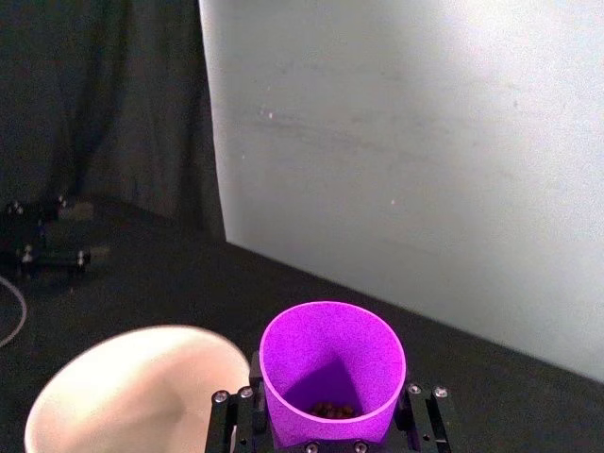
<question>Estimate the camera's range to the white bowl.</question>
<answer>~11.8in</answer>
